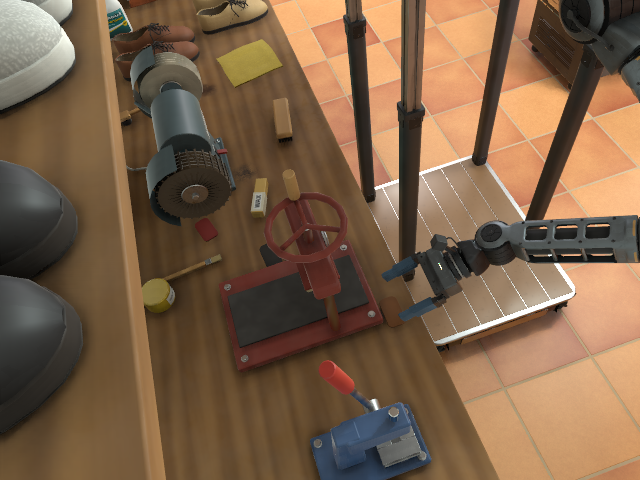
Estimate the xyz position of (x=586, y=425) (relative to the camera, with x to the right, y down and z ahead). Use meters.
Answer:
(0.894, 0.622, 1.713)

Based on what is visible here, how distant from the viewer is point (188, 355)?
43.40 inches

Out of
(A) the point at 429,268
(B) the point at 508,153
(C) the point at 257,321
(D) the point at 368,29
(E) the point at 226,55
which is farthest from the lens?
(D) the point at 368,29

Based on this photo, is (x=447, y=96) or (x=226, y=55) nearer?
(x=226, y=55)

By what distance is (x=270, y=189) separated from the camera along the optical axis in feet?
4.372

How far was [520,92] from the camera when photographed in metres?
2.611

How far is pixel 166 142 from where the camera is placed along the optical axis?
1.173 m

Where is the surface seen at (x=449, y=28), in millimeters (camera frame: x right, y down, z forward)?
(753, -1230, 2970)

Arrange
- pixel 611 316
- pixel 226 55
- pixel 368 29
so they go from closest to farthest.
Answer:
pixel 226 55 → pixel 611 316 → pixel 368 29

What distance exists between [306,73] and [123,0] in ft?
3.849

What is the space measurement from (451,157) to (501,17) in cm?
86.2

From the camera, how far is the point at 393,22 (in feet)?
10.071

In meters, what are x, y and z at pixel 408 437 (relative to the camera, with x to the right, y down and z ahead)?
(0.160, 0.356, 0.921)

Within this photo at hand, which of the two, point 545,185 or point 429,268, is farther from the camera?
point 545,185

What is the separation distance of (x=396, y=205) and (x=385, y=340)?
115.0cm

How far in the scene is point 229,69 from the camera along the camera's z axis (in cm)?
162.5

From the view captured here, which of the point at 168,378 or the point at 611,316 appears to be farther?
the point at 611,316

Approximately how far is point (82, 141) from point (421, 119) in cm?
101.3

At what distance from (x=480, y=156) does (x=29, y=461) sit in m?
2.120

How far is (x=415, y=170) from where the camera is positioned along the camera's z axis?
1.418 meters

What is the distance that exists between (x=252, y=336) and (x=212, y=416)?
17.6 centimetres

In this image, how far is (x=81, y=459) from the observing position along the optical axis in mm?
250

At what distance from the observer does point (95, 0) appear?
0.491 m
